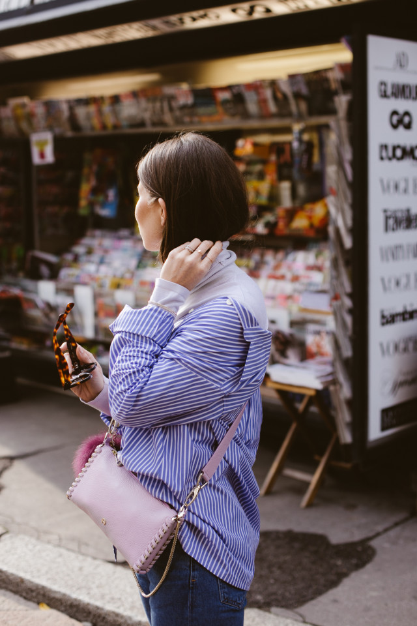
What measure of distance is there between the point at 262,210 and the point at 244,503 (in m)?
4.45

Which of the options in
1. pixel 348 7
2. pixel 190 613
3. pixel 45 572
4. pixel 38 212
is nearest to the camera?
pixel 190 613

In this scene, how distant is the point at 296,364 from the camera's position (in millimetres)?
4539

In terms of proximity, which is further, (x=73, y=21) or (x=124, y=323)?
(x=73, y=21)

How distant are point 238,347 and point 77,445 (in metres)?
4.24

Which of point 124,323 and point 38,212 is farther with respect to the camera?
point 38,212

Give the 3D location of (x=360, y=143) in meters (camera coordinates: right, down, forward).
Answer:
(0.74, -0.82, 3.53)

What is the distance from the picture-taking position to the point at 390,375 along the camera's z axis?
154 inches

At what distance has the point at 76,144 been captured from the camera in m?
7.86

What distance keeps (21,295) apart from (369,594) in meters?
5.14

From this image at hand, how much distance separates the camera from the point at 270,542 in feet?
12.7

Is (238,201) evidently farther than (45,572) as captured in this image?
No

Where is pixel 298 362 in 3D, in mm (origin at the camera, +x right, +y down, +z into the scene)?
(581, 321, 4660)

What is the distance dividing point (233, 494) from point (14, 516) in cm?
287

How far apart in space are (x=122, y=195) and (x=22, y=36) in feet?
6.16

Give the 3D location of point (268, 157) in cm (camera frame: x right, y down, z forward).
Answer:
(50, -130, 603)

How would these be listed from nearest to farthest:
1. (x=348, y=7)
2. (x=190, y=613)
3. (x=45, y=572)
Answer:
(x=190, y=613)
(x=45, y=572)
(x=348, y=7)

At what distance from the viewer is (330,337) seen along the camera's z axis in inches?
175

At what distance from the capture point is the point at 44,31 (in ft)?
19.5

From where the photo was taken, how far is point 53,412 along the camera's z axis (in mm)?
6469

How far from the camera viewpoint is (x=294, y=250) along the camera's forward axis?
19.6 ft

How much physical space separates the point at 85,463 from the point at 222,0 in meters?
3.77

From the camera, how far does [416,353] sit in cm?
406
